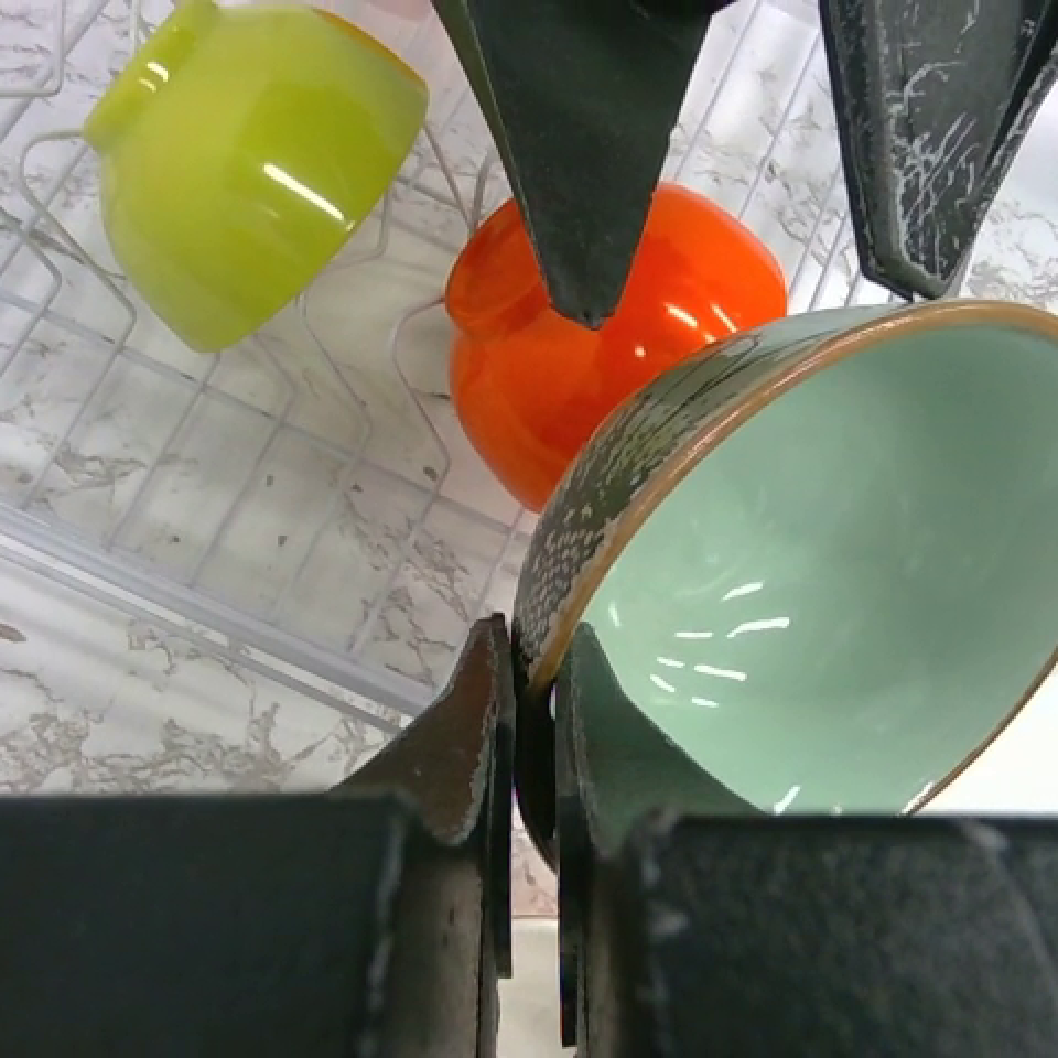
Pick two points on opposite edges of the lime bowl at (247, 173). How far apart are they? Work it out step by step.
True span ≈ 7.5 cm
Edges: (128, 67), (345, 243)
Apparent span = sqrt((345 - 128)^2 + (243 - 67)^2) = 279 px
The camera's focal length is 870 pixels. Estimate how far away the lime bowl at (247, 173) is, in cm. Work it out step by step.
Depth = focal length * true span / apparent span = 870 * 7.5 / 279 = 23.4 cm
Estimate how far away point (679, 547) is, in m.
0.174
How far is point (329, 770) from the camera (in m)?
0.299
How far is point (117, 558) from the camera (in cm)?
30.2
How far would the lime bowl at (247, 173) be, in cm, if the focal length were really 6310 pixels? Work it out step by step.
Depth = focal length * true span / apparent span = 6310 * 7.5 / 279 = 169.6 cm
